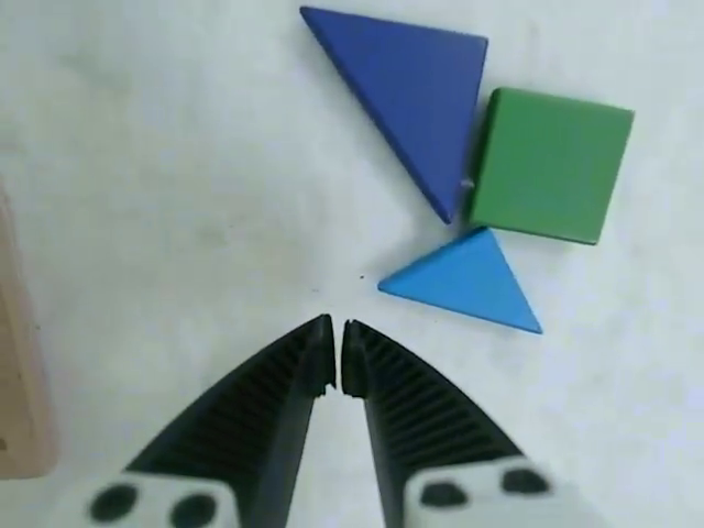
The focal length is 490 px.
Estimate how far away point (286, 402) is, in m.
0.10
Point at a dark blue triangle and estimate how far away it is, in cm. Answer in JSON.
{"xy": [413, 81], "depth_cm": 12.8}
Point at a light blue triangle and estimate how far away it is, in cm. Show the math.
Position in the image: (469, 283)
Opposite edges: (458, 313), (481, 229)
Span in the image = √((481 - 458)² + (313 - 229)²) = 87 px
Actual span ≈ 2.4 cm
Distance = focal length × actual span / span in the image = 490 × 2.4 / 87 = 13.5 cm
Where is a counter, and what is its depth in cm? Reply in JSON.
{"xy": [165, 165], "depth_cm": 14.0}
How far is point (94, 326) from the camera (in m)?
0.15
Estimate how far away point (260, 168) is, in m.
0.14
